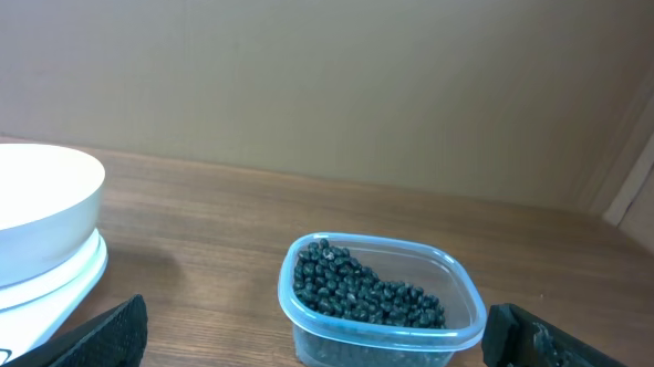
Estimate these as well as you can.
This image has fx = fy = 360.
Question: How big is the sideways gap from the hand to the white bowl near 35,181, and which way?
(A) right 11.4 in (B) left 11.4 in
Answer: B

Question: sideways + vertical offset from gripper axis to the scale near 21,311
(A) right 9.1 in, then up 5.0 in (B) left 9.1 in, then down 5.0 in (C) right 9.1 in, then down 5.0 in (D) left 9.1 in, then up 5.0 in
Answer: B

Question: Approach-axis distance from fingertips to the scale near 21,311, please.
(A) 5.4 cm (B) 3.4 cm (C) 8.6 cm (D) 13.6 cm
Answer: D

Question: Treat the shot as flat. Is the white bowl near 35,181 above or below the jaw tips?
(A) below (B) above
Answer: B

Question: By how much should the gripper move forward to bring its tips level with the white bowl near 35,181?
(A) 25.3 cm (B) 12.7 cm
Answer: A

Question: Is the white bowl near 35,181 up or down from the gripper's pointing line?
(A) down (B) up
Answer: A

